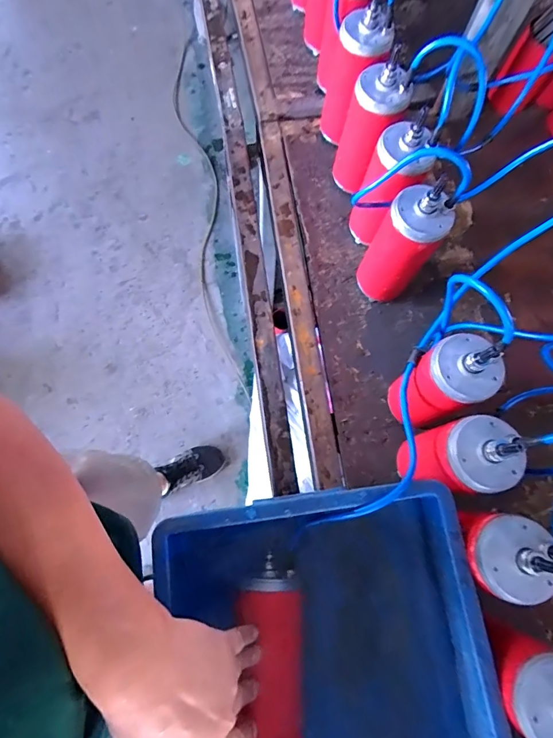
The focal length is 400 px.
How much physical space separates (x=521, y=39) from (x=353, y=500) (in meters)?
0.747

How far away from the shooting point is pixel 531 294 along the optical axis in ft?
2.085

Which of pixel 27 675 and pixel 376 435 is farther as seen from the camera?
pixel 376 435

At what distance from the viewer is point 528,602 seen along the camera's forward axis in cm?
35.5

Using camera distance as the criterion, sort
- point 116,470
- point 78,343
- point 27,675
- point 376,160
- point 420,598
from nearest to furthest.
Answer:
point 27,675 < point 420,598 < point 376,160 < point 116,470 < point 78,343

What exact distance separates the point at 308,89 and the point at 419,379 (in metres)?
0.576

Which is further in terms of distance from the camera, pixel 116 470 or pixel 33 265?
pixel 33 265

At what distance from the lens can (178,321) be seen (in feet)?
4.735

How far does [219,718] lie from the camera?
0.305m

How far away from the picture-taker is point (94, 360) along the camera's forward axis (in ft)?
4.608

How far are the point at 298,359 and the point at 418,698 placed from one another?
41.8 centimetres

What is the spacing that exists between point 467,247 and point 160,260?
112.1 cm

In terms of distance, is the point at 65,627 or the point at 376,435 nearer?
the point at 65,627

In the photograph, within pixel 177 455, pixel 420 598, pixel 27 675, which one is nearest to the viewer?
pixel 27 675

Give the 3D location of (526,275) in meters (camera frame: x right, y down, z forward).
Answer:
(0.396, -0.148, 0.639)

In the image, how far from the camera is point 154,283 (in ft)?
4.861

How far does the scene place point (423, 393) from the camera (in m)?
0.460

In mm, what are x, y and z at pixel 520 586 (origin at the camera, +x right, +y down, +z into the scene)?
(216, 192, 357)

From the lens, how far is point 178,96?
169.8cm

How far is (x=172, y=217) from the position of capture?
156.5 cm

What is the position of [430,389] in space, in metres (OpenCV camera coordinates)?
(0.175, 0.023, 0.458)

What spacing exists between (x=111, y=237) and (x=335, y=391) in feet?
4.303

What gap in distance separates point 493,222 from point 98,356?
1242 millimetres
